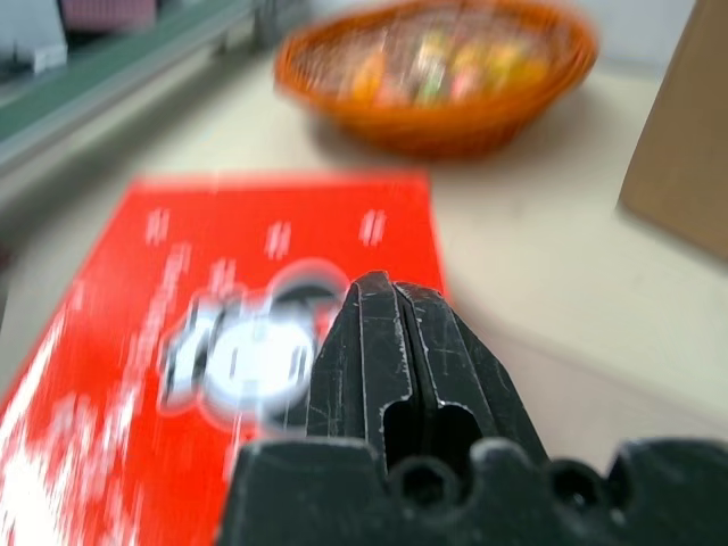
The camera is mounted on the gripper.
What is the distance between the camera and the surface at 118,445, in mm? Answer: Estimated at 138 mm.
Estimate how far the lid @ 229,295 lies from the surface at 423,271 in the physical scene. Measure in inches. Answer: Around 3.0 in.
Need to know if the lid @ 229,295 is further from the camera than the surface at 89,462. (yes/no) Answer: yes
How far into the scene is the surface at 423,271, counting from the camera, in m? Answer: 0.173 m.
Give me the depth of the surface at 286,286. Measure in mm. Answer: Close to 173 mm.
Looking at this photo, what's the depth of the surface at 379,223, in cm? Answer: Somewhere near 19.3 cm.
